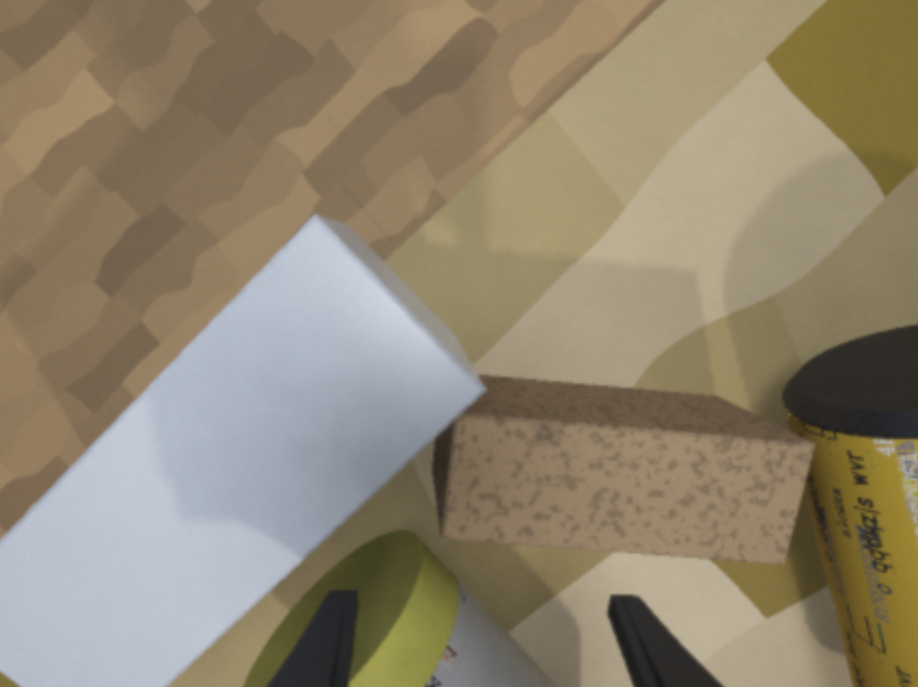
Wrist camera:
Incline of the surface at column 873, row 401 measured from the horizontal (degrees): 90
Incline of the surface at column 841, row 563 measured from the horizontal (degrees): 90
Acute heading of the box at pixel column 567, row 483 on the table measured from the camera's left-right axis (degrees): 6
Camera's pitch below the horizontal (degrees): 79
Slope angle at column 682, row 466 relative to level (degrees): 0
